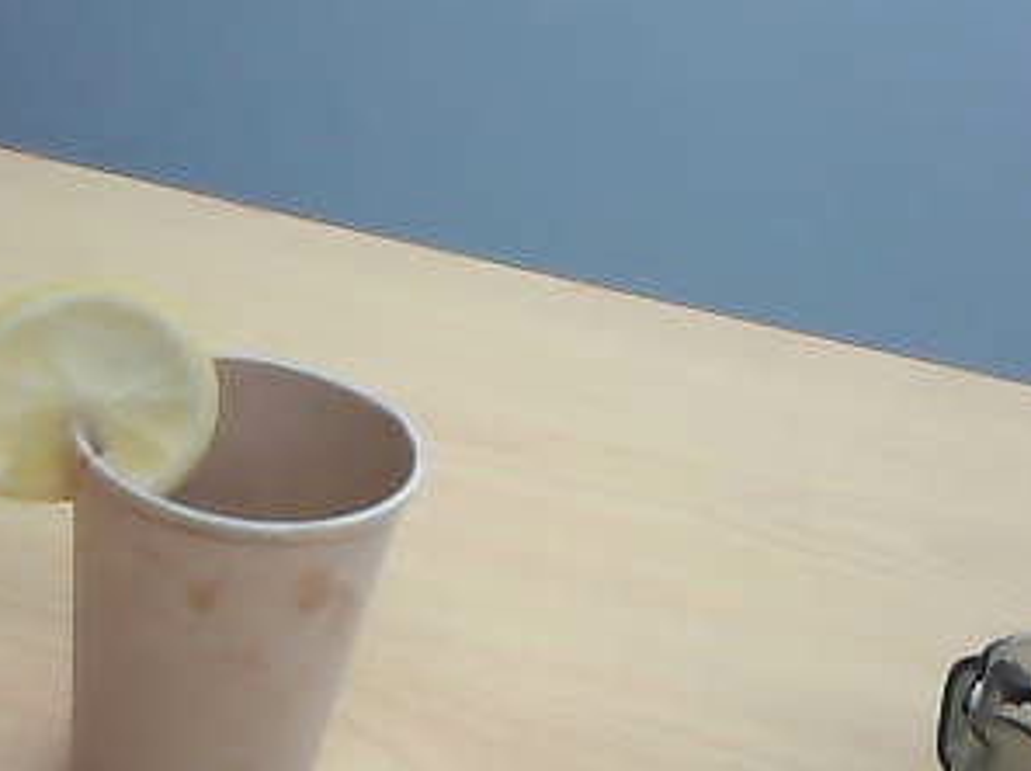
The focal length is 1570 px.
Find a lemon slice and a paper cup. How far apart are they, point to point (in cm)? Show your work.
Lemon slice: pixel (67, 359), depth ≈ 30.6 cm
Paper cup: pixel (220, 595), depth ≈ 29.9 cm
Difference across the image ≈ 5.5 cm
Depth difference = 30.6 - 29.9 = 0.7 cm
Distance = sqrt(difference across the image^2 + depth difference^2) = sqrt(5.5^2 + 0.7^2) = 5.5 cm
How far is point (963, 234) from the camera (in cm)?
71.6
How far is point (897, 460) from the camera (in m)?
0.621
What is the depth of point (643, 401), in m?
0.622
